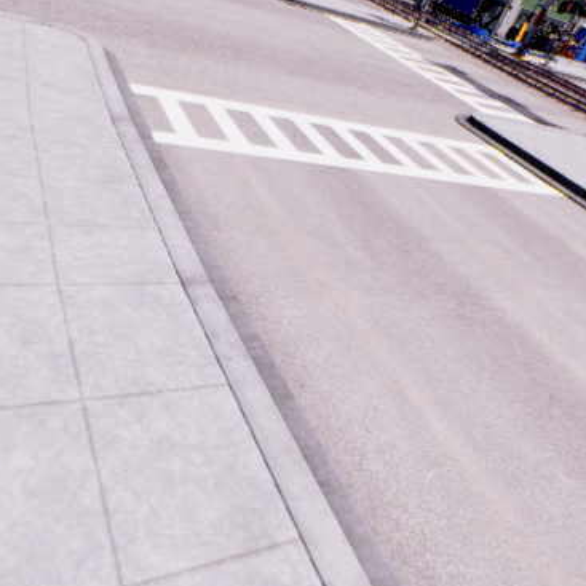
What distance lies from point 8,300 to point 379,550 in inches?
146

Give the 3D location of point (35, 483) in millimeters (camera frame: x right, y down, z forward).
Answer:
(-1682, 1244, 3072)

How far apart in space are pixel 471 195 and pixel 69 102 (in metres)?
8.27

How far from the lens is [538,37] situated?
50.5 meters

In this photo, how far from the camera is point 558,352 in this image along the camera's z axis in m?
7.37

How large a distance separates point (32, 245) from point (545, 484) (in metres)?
5.60

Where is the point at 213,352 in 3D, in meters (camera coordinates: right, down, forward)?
(-0.76, 0.56, 4.64)

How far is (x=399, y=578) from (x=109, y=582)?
2.16 meters

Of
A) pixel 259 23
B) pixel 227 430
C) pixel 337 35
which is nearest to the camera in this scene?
pixel 227 430

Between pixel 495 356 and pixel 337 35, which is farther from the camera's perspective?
pixel 337 35

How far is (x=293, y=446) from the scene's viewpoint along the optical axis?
405cm

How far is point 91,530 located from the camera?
2965mm

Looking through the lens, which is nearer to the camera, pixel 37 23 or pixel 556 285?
pixel 556 285

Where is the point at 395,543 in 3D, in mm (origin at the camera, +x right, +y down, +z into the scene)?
(782, 1980, 4011)

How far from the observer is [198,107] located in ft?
35.4

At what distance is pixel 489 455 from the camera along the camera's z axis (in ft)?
17.1

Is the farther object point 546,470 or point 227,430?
point 546,470

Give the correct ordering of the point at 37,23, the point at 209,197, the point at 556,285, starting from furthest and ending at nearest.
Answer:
the point at 37,23
the point at 556,285
the point at 209,197

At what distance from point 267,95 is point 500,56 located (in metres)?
28.1

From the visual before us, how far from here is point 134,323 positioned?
15.1ft

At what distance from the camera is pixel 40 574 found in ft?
8.75

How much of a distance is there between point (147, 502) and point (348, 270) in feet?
15.4

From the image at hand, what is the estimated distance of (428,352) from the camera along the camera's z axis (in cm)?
633
